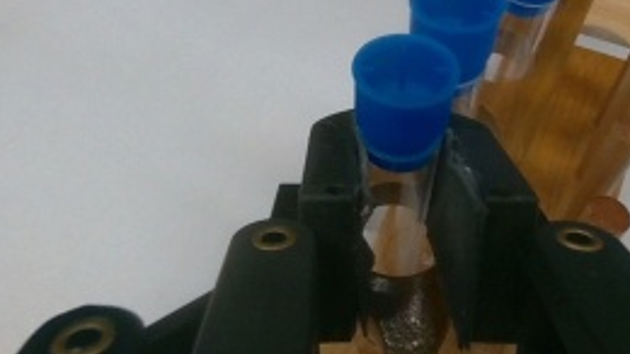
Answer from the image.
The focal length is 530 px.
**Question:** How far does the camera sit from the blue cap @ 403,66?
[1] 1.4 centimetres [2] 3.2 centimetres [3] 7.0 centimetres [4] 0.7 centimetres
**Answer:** 3

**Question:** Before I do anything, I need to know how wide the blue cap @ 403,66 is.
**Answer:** 1.2 centimetres

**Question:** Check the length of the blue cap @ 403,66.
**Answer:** 1.9 centimetres

